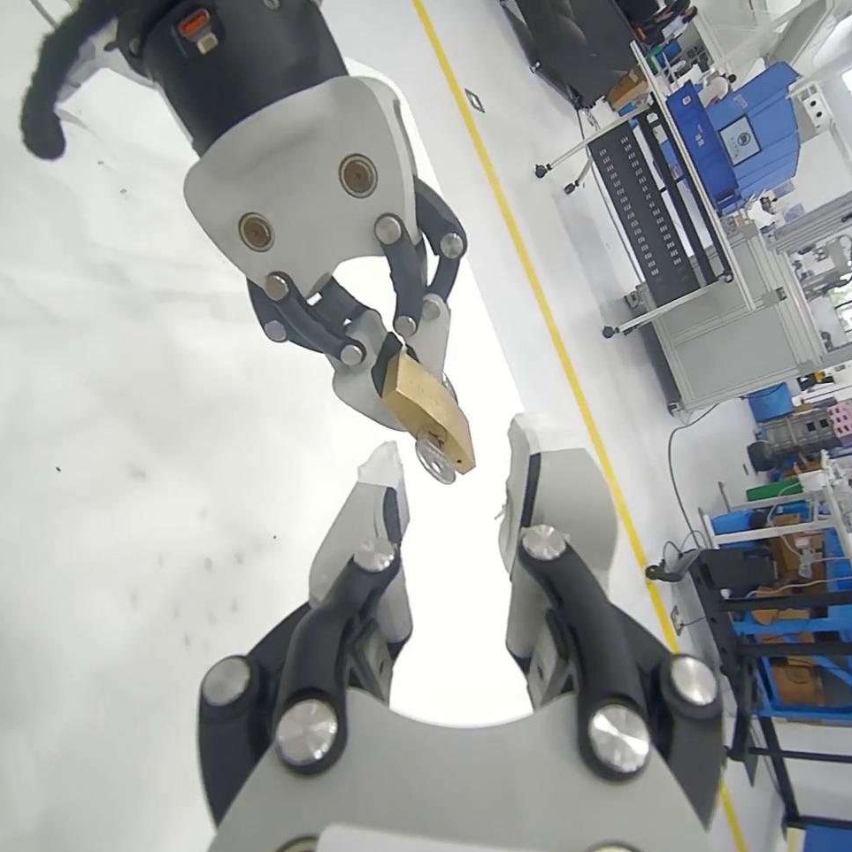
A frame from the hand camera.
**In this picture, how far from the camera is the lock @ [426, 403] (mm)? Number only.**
160

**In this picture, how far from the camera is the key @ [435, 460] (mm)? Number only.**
178

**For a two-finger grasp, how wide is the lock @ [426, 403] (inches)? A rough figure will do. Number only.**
1

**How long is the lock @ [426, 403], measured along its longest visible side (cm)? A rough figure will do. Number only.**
5

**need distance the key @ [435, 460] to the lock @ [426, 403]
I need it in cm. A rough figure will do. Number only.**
3

